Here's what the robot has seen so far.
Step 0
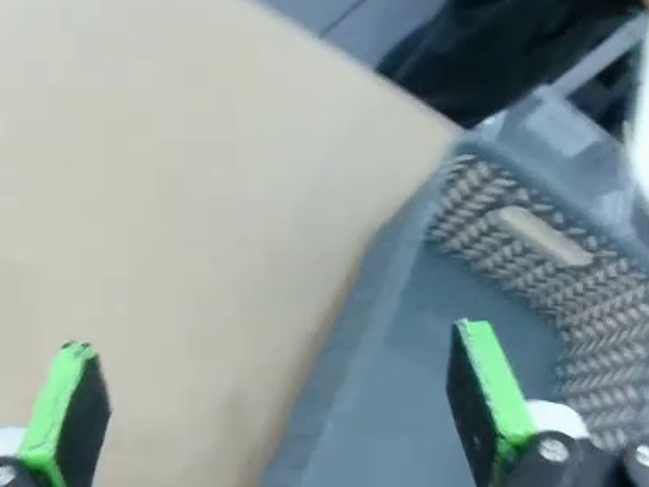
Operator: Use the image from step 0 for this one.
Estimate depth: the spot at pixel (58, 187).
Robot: 39.7 cm.
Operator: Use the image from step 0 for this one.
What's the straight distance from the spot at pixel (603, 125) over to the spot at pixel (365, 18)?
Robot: 89.7 cm.
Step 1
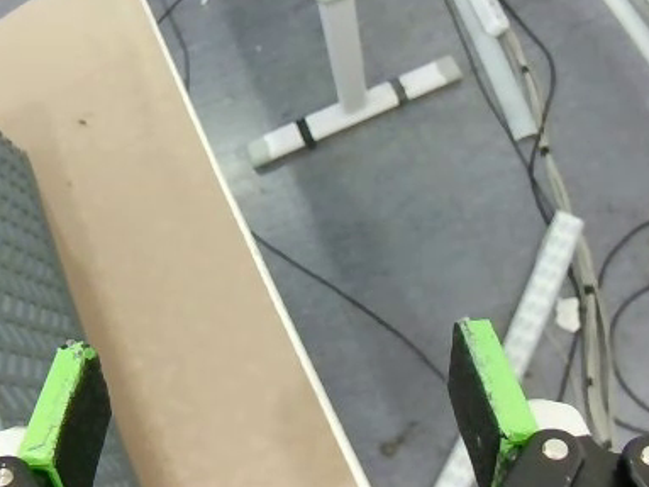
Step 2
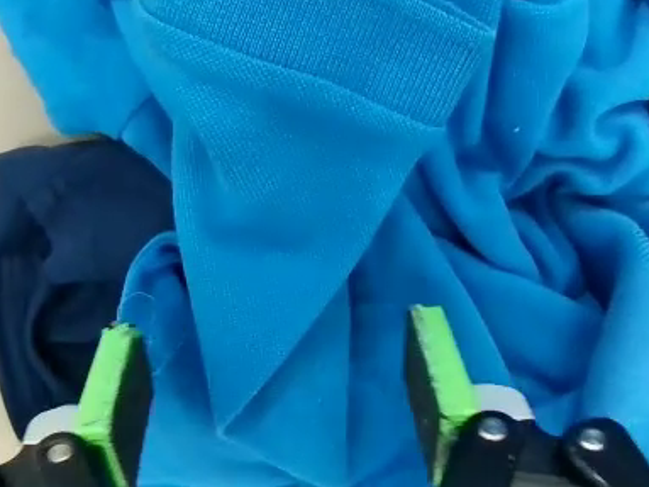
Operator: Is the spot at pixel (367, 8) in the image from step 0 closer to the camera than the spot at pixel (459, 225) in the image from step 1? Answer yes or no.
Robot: No.
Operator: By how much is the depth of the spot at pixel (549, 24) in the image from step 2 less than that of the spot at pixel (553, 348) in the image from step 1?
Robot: 106.1 cm.
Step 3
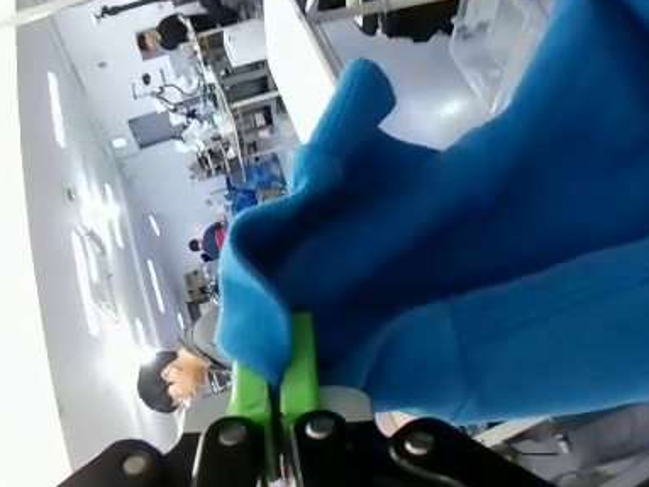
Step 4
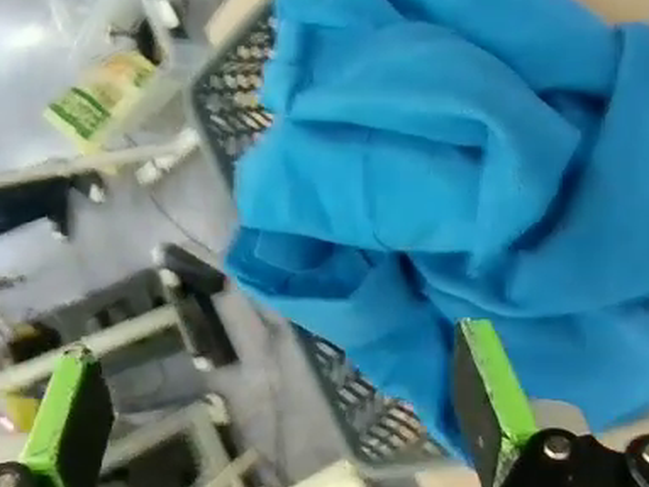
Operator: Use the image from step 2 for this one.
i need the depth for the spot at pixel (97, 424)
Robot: 10.1 cm.
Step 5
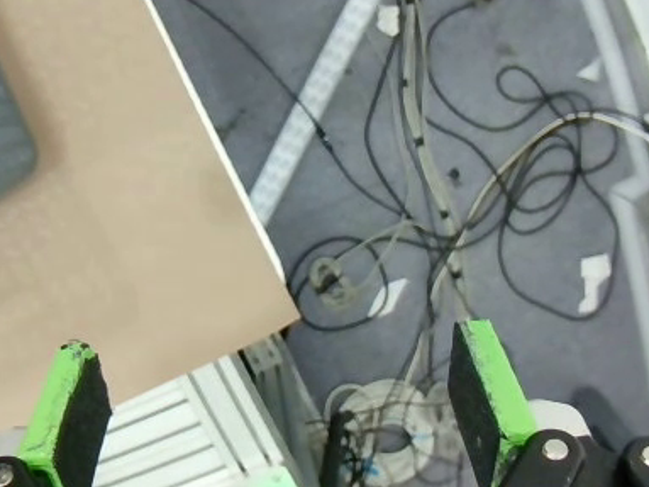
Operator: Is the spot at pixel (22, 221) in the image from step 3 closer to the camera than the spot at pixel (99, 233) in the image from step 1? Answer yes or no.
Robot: No.
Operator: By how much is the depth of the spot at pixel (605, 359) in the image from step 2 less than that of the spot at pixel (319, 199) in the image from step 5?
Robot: 122.9 cm.
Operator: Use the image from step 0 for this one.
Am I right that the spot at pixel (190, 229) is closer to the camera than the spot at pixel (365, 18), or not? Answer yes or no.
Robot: Yes.
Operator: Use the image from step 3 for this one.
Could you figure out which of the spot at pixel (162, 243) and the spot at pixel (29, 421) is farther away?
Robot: The spot at pixel (162, 243).
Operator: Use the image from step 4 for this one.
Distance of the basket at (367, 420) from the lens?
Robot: 40.9 cm.
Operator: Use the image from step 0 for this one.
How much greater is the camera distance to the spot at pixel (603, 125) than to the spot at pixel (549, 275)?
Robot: 146.6 cm.
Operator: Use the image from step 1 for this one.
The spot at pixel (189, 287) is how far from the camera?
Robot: 35.2 cm.
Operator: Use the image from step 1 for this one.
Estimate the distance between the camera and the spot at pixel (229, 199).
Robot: 36.3 cm.
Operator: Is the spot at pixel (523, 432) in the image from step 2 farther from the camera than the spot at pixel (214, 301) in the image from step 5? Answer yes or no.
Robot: No.
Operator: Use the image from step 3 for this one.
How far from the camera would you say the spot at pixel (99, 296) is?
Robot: 554.5 cm.
